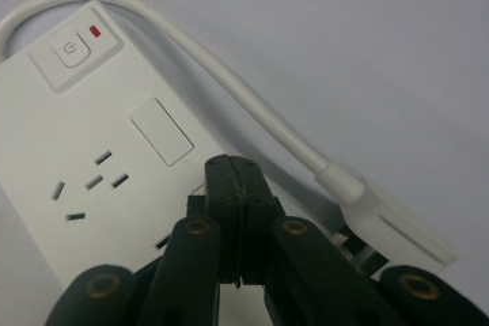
Compute the norm of the vector from the white plug @ (x=391, y=227) to the strip @ (x=44, y=136). (Unit: centimeters)
Roughly 13.9 centimeters.
10 centimeters of clearance, enough for the strip? (Y/N)
Y.
Which one is closer up, the strip or the white plug?
The white plug.
